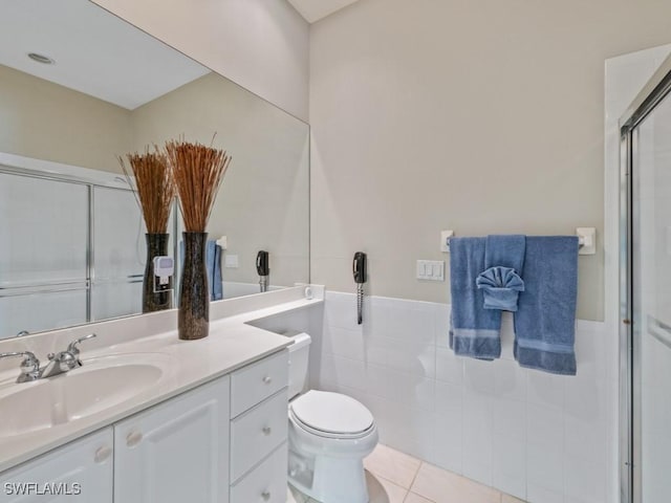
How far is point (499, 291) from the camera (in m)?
1.376
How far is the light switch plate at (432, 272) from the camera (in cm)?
166.4
